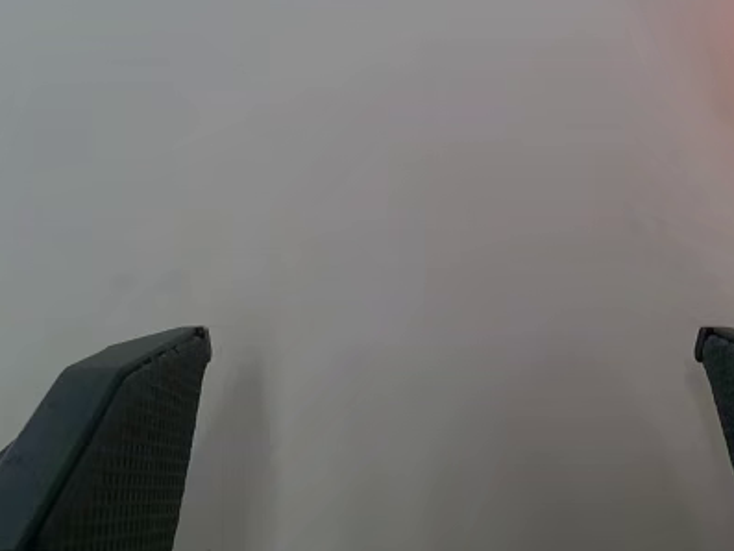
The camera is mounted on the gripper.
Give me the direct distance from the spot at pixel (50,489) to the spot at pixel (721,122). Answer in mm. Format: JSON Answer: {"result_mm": 150}
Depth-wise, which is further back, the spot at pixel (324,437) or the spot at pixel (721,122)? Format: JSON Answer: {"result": "spot at pixel (721,122)"}
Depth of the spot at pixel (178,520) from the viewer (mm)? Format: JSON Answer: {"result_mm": 103}
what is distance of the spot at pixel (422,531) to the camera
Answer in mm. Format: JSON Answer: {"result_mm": 98}
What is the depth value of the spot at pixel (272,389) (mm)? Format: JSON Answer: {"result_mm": 116}
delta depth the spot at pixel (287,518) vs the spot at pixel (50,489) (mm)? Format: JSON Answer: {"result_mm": 41}
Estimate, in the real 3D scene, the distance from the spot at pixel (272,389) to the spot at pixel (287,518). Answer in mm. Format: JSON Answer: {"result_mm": 21}
